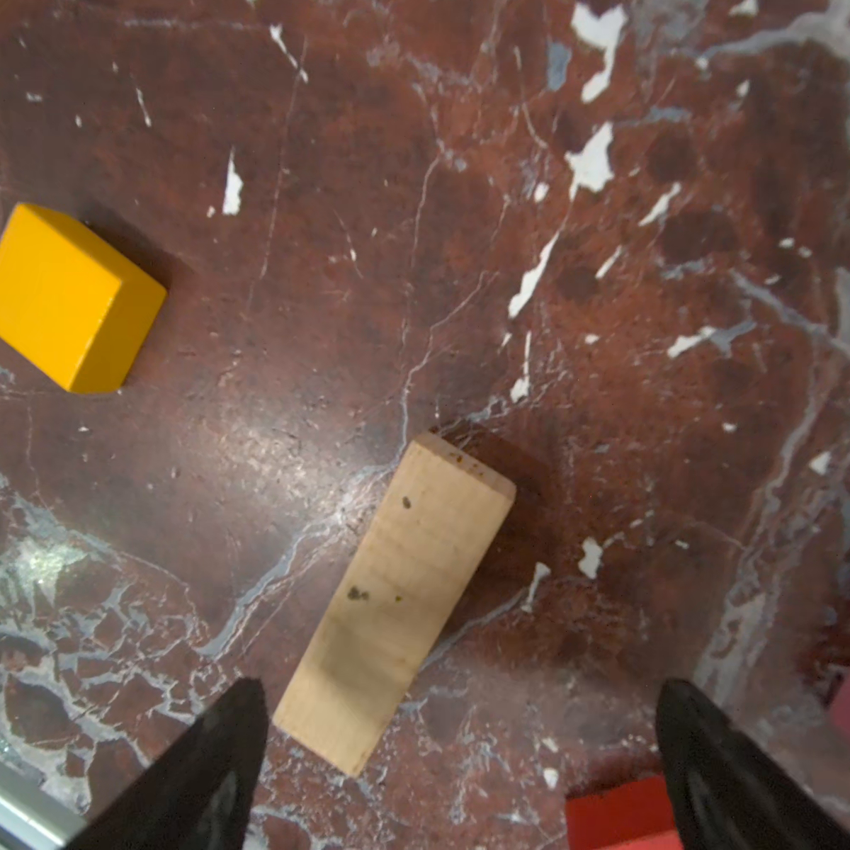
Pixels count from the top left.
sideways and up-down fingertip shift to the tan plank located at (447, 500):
Left 0.1 cm, up 2.9 cm.
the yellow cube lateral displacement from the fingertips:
Left 8.6 cm.
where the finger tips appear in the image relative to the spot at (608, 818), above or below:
Above.
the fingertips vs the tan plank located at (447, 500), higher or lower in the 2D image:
Lower.
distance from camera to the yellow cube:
10.9 cm.
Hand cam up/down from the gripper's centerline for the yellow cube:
Up.
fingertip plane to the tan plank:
2.3 cm.
